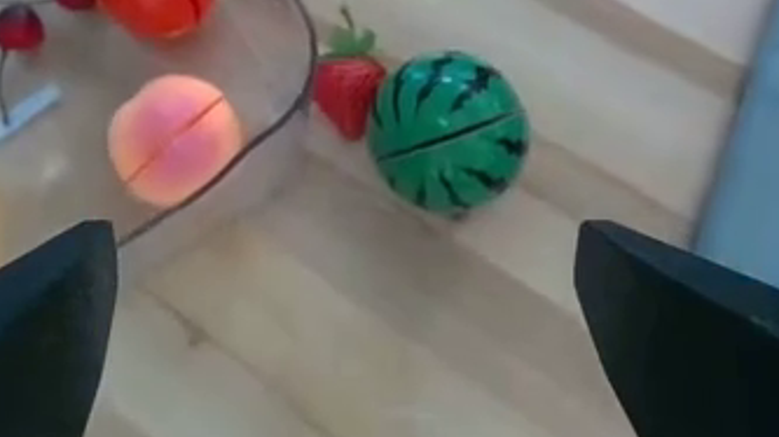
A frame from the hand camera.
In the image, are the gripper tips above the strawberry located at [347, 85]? No.
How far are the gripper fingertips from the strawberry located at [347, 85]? About 20.8cm straight-line.
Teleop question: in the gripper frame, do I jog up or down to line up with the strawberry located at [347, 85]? It's down.
